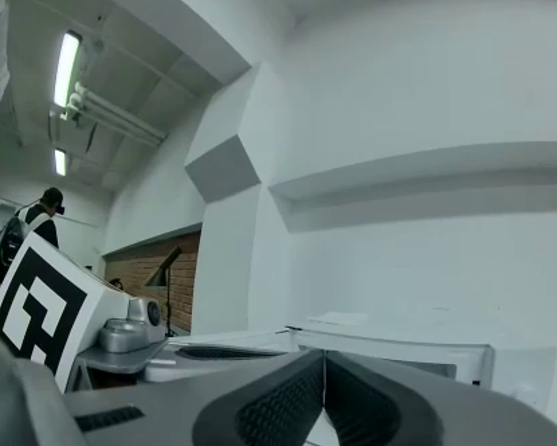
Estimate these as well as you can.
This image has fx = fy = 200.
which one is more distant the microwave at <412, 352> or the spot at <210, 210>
The spot at <210, 210> is more distant.
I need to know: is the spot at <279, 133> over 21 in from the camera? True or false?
True.
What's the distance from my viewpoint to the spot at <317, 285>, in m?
Somewhere near 0.735 m.
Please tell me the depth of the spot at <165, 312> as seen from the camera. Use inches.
Looks like 60.9 in.
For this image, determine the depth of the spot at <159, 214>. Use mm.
I'd say 1768 mm.
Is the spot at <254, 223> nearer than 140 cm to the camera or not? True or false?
True.
